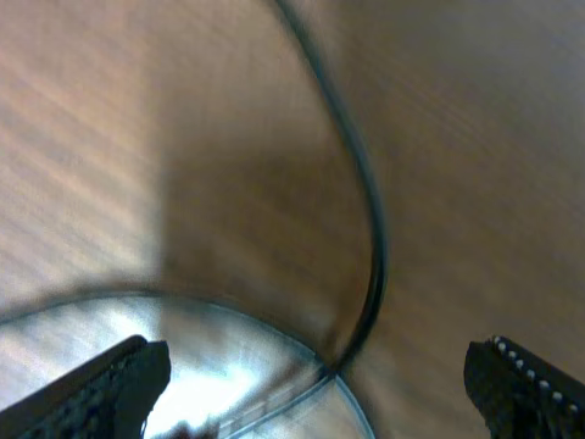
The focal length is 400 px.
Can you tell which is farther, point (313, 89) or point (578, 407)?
point (313, 89)

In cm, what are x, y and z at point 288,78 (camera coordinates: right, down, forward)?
(-0.1, -4.3, 12.3)

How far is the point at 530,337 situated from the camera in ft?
0.42

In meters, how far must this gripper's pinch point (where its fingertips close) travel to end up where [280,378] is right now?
0.04

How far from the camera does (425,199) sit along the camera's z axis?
0.12 metres

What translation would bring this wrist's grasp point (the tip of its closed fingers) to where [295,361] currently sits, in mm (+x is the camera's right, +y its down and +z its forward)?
(-5, 11, 30)

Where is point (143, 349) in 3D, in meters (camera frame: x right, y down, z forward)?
(-0.036, 0.032, 0.098)

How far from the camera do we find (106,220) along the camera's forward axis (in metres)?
0.12

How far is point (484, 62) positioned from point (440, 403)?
113 mm

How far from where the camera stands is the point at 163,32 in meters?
0.12

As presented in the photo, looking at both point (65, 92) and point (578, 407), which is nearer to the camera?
point (578, 407)

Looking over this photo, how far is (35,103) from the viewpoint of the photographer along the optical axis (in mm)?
120

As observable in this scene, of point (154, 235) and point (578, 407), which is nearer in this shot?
point (578, 407)

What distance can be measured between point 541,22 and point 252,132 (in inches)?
4.04

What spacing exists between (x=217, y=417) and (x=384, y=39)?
0.425ft

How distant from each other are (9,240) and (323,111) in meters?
0.10

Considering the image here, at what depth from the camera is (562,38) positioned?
0.412ft

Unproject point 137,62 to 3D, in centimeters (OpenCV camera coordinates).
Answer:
(-4.6, -4.7, 12.1)

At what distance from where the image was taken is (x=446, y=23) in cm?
12.4

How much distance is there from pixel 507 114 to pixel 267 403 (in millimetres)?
121

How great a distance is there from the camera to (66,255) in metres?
0.12

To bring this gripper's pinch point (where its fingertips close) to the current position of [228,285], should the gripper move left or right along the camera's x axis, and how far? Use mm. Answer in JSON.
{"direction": "left", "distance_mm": 25}

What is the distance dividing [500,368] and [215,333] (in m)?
0.08

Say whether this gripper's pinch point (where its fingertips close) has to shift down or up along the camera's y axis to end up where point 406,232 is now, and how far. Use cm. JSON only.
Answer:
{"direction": "up", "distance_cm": 3.0}

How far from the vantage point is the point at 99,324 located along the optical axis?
0.12 metres
